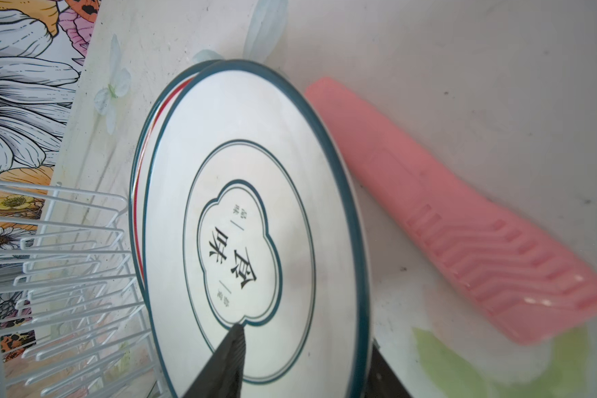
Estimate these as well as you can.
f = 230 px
If horizontal pixel positions are counted from the image's left edge, is the pink plastic handle at (533, 288)'s value smaller or larger than the gripper's?
1. larger
2. smaller
1
Which way should the pink plastic handle at (533, 288) be pushed to move it toward the middle of the photo, left or right?
1. left
2. right
1
